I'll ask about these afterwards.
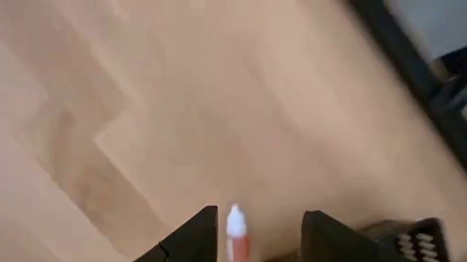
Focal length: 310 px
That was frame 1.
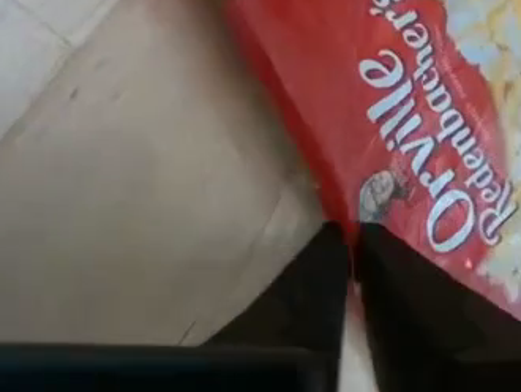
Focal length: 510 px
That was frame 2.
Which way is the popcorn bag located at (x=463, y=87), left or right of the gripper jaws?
Right
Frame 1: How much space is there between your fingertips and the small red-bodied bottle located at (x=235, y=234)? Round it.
About 17 centimeters
